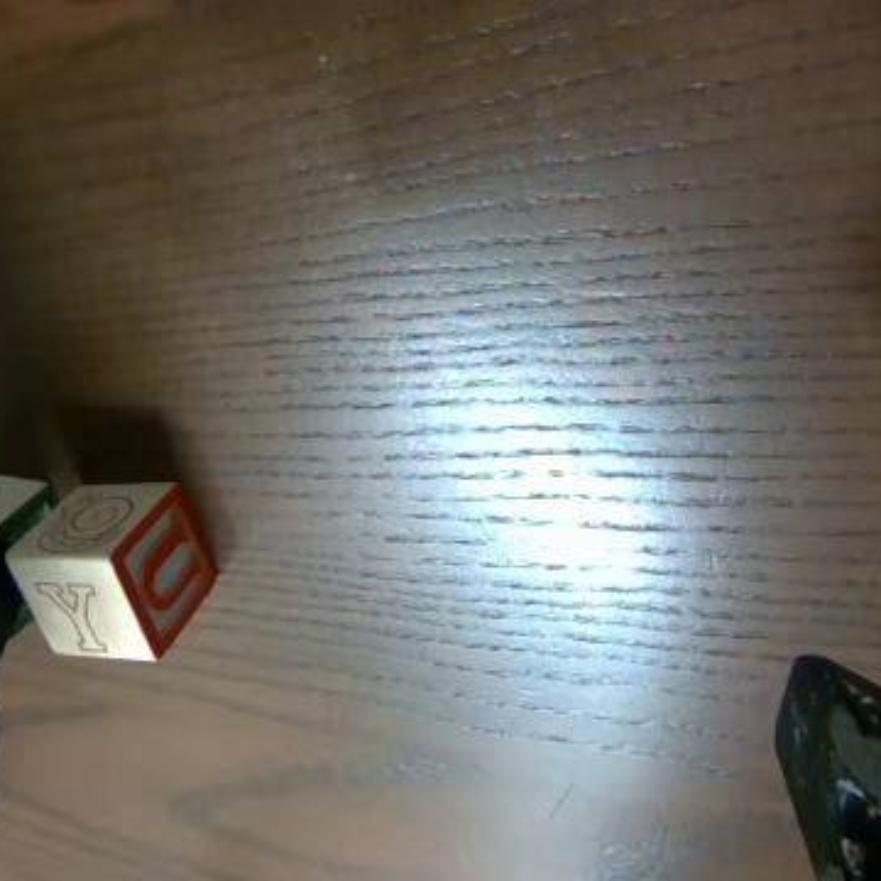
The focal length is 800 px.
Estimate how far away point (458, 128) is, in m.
0.126
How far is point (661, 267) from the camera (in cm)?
12.7
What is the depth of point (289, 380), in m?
0.161
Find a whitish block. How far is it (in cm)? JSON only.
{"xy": [113, 564], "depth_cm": 16.1}
